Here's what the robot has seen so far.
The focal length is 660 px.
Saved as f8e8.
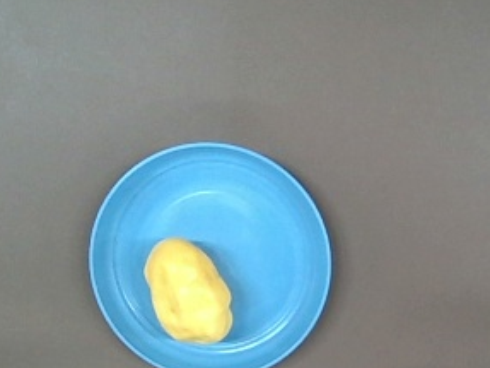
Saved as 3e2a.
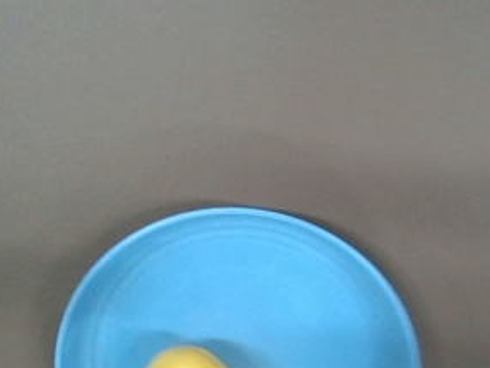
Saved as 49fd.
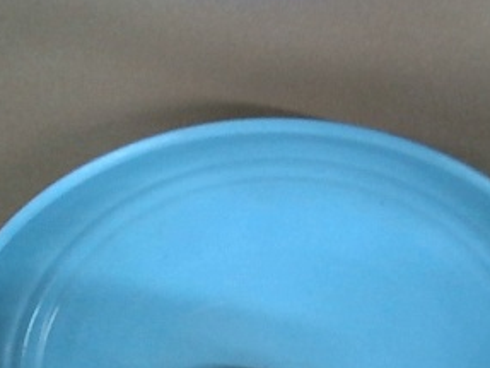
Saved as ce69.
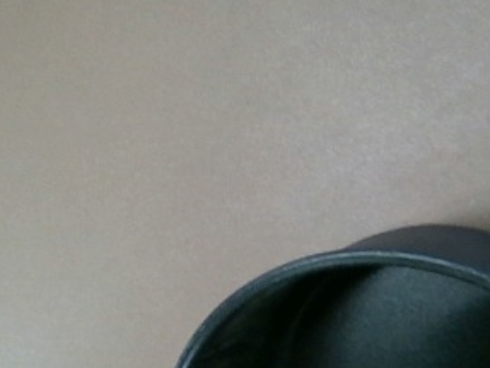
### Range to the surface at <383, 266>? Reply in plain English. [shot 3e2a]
Roughly 0.357 m.

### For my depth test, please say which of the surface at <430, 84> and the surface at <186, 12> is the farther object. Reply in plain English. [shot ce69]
The surface at <186, 12> is deeper.

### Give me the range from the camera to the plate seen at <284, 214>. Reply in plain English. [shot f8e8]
That's 0.554 m.

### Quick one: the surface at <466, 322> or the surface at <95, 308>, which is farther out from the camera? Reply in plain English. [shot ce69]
The surface at <95, 308> is further.

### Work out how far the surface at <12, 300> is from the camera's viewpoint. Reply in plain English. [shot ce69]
Maybe 0.386 m.

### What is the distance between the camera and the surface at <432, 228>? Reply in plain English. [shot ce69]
Maybe 0.258 m.

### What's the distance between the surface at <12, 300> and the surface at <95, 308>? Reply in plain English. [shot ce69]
My estimate is 0.059 m.

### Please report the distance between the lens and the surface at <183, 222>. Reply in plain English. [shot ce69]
Roughly 0.326 m.

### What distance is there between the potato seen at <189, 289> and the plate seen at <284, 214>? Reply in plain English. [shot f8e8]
Estimated: 0.102 m.

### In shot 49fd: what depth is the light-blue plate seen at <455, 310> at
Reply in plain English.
About 0.182 m.

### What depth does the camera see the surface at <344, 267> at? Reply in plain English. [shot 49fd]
The surface at <344, 267> sits about 0.183 m away.

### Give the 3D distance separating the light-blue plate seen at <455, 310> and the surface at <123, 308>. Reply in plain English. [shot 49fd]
Around 0.096 m.

